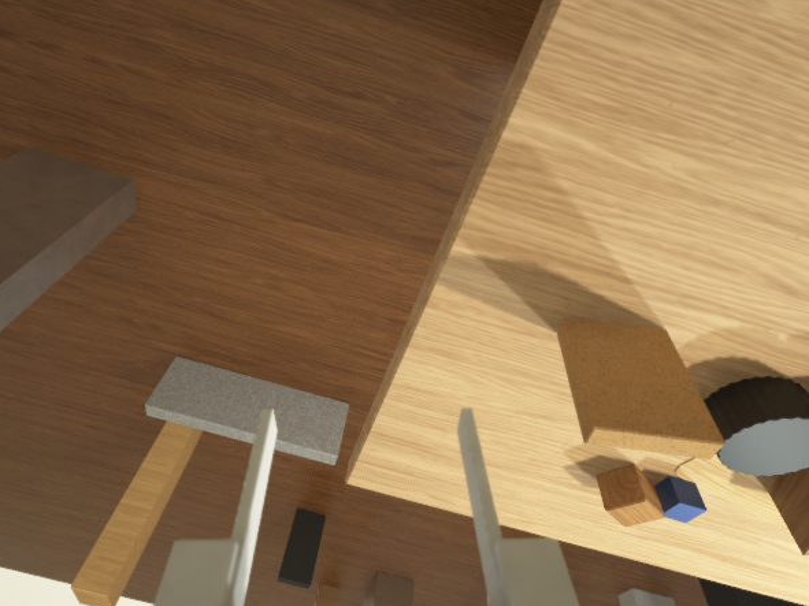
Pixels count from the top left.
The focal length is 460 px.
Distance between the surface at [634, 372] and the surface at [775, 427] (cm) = 10.1 centimeters
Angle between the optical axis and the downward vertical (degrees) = 39 degrees
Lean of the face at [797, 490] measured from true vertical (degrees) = 0 degrees
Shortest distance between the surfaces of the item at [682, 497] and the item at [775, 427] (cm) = 5.8 centimeters
